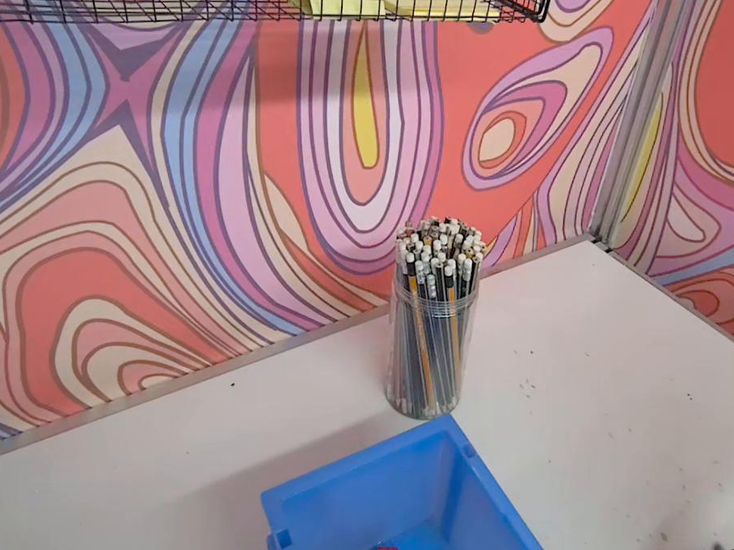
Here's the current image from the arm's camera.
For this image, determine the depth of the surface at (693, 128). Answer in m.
Approximately 0.723 m.
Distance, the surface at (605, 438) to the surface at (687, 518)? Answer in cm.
Approximately 10.3 cm.
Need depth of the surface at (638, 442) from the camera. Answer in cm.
Approximately 54.1 cm.
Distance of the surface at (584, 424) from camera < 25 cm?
No.
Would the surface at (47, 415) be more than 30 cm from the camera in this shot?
Yes.
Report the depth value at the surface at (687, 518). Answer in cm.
Approximately 47.0 cm.
